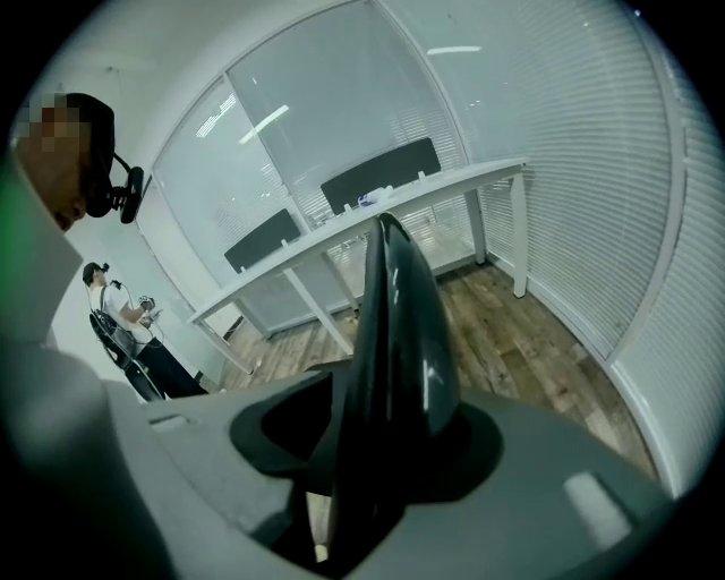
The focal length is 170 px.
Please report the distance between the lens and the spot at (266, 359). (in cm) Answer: ~146.0 centimetres
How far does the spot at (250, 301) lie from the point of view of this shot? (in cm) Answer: ~160.3 centimetres
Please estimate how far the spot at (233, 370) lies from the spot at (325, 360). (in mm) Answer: ~1289 millimetres
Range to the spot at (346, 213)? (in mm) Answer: ~1050 millimetres
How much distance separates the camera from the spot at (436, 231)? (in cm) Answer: ~122.6 centimetres
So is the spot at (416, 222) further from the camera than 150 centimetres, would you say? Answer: no
